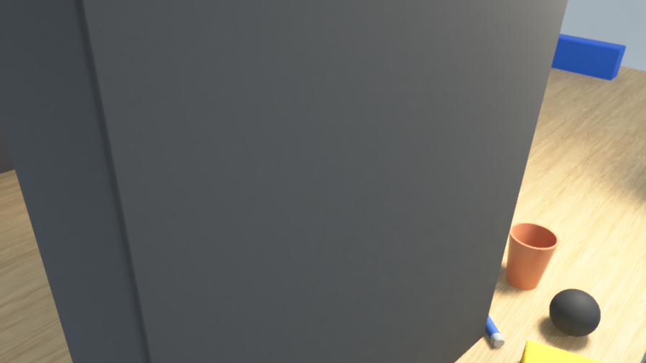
camera depth of the cup located at (528, 258) ... 0.709 m
camera range to the point at (516, 274) ... 0.735 m
line length the point at (311, 105) to the ball located at (574, 312) ... 0.514 m
the ball located at (574, 312) depth (from camera) ... 0.636 m
est. distance the cup located at (528, 258) to the point at (344, 226) ... 0.451 m
distance to the point at (311, 105) minus distance to the point at (195, 52) ... 0.062 m
